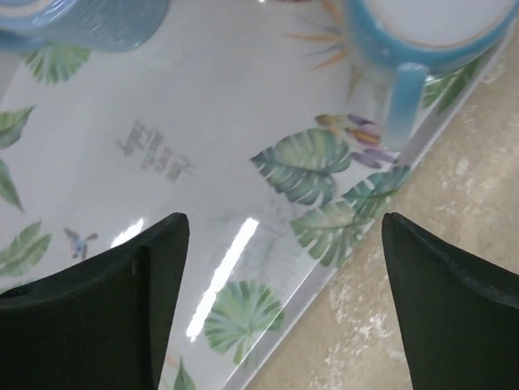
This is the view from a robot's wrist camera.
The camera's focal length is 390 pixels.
[request] From the wrist camera's view, if the gripper slides left, is it moving toward or away from the light-blue mug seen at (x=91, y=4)?
[reply] toward
[request] If we cropped this photo down to only its left half, would the light-blue mug still be in it?
[reply] yes
